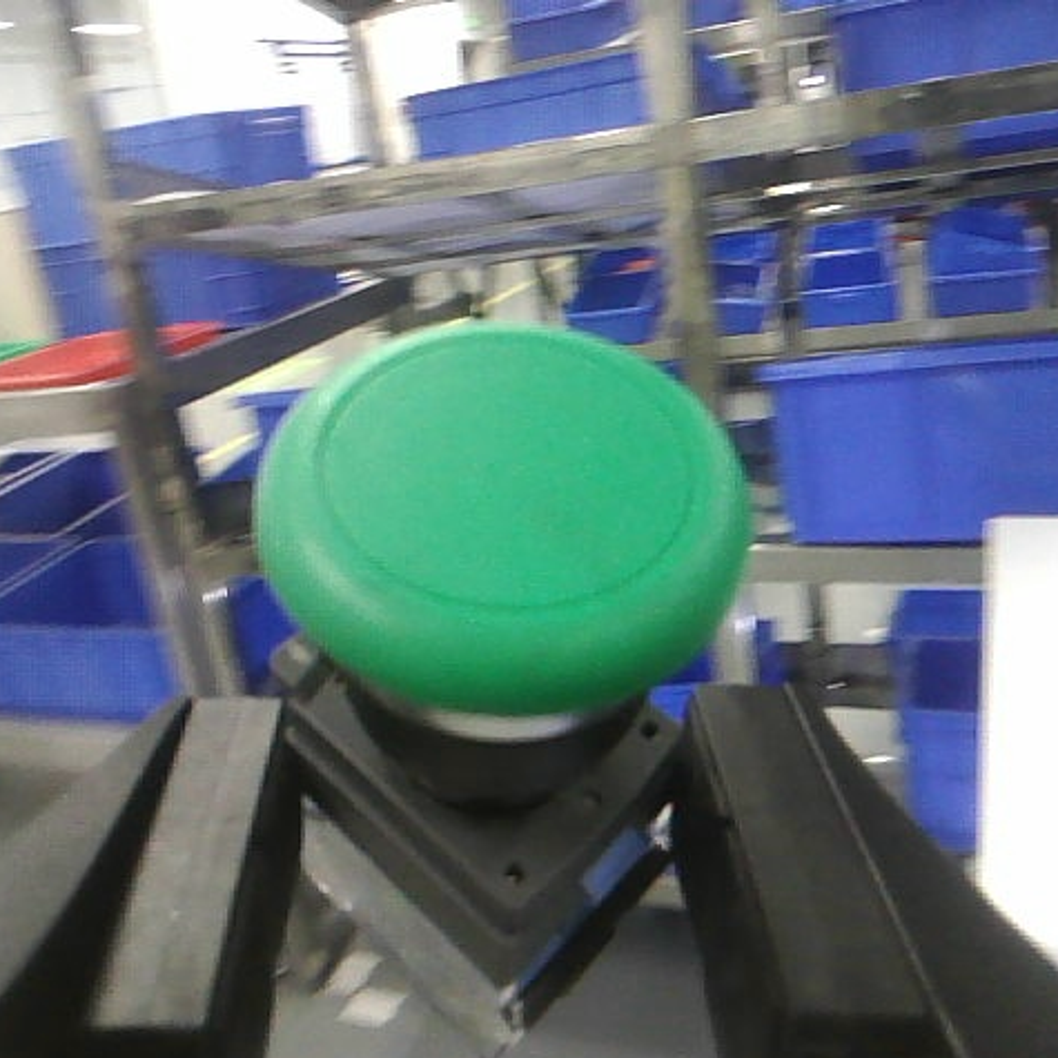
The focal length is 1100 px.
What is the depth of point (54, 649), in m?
1.614
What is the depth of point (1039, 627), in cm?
73.8
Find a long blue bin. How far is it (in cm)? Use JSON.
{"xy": [63, 647], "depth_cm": 160.5}
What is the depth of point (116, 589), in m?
1.951
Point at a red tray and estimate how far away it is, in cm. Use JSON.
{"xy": [94, 366], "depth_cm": 143.2}
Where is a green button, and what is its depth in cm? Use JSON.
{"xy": [504, 511], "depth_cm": 9.9}
